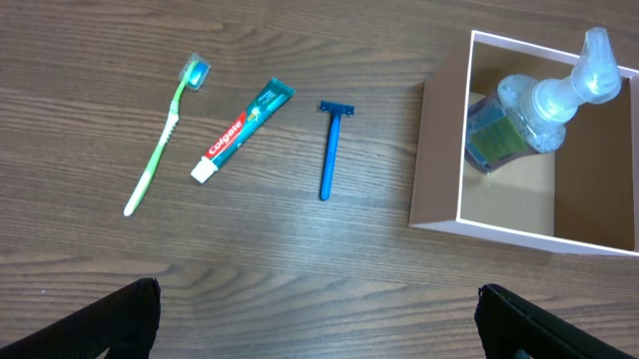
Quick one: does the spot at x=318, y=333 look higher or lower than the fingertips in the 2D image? lower
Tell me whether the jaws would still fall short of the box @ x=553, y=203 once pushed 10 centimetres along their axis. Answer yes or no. yes
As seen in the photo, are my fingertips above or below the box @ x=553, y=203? below
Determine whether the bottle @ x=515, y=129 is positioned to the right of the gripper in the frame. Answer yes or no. yes
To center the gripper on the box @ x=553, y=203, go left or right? right
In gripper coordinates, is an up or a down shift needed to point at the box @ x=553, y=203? down
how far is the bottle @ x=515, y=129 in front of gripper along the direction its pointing 22.0 centimetres
